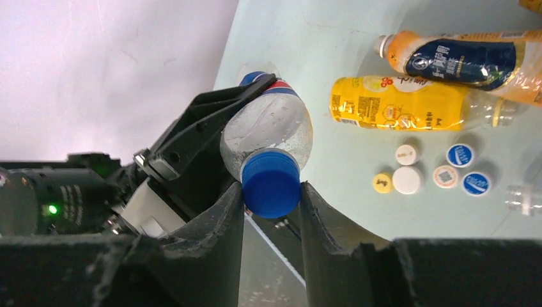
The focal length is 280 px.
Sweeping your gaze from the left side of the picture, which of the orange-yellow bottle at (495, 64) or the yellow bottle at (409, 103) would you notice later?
The orange-yellow bottle
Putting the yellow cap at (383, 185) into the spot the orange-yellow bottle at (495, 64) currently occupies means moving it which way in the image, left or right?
Right
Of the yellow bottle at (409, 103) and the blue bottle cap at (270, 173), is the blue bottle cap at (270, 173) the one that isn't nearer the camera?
No
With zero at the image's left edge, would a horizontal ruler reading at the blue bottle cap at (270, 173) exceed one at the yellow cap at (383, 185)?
No
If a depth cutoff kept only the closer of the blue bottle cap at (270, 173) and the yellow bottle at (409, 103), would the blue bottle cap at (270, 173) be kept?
Yes
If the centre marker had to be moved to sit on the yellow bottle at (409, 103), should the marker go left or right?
Right
